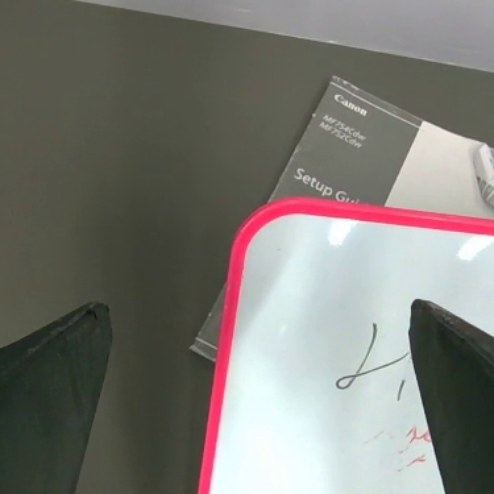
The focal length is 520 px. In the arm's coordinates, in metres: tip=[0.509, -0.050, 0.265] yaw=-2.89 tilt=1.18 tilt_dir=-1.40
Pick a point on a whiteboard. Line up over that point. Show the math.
Whiteboard: pixel (319, 474)
Where the gripper would land: (227, 344)
Offset right in the image ≈ 0.054 m
Offset up in the image ≈ -0.059 m
Image right, in the arm's axes = (cos(yaw), sin(yaw)) = (cos(-2.89), sin(-2.89)) = (-0.969, -0.249)
Image up, in the arm's axes = (-sin(yaw), cos(yaw)) = (0.249, -0.969)
Move = offset right × image right + offset up × image up = 0.054 × (-0.969, -0.249) + (-0.059) × (0.249, -0.969) = (-0.067, 0.044) m
New position = tip + move = (0.509, -0.050) + (-0.067, 0.044) = (0.442, -0.006) m
Distance to move = √((-0.067)² + 0.044²) = 0.080 m
Lined up already (within 0.02 m)? 0.080 ≥ 0.02, so no
